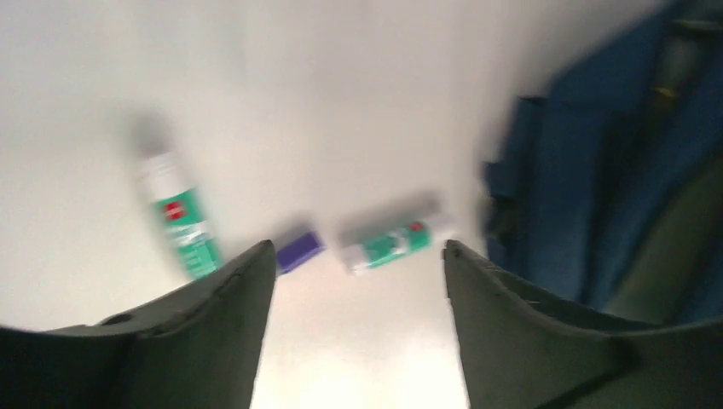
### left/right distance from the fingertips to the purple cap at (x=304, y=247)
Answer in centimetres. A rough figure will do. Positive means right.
-3

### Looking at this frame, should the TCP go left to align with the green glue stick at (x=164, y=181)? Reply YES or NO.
YES

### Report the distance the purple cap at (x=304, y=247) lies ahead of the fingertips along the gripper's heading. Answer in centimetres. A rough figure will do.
4

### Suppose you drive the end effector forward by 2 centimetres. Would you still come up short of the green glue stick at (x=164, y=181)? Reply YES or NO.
YES

